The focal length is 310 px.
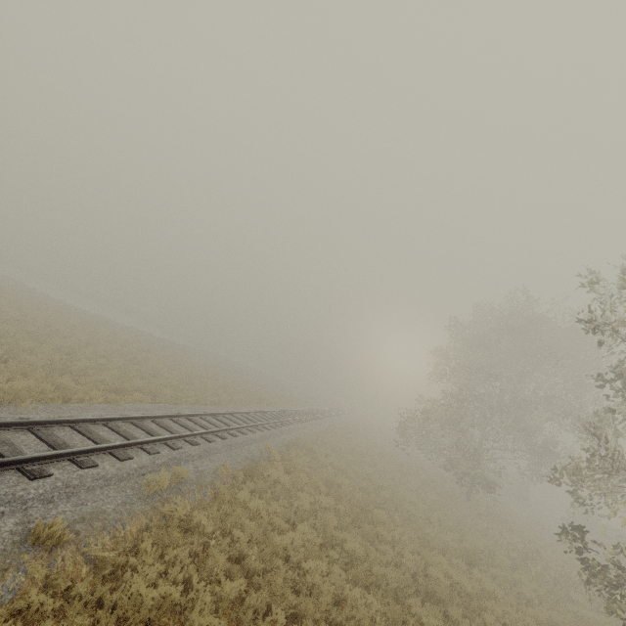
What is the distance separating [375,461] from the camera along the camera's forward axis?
993 inches

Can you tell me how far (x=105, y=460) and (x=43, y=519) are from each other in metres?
2.39

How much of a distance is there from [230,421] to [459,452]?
59.3 ft

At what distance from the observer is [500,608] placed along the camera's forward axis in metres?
9.35

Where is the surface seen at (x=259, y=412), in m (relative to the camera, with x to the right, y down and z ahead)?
(-3.67, 6.83, 21.55)

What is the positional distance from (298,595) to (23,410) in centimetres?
868

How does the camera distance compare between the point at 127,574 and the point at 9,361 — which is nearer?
the point at 127,574

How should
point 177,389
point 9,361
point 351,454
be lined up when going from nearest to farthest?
point 9,361
point 177,389
point 351,454

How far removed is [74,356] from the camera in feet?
53.8

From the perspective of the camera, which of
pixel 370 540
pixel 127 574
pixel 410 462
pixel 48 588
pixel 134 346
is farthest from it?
pixel 410 462

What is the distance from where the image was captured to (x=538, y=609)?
11.2 metres

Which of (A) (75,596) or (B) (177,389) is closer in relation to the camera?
(A) (75,596)

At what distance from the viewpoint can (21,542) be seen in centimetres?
482

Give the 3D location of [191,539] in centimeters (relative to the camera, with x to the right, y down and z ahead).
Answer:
(-270, 502, 694)

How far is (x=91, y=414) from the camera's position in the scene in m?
10.0

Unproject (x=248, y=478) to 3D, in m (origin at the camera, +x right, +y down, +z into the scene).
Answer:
(-2.31, 5.98, 11.30)

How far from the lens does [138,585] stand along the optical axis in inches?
195

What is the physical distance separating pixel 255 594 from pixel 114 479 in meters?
4.03

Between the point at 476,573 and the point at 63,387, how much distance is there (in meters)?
17.4

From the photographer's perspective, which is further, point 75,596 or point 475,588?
point 475,588
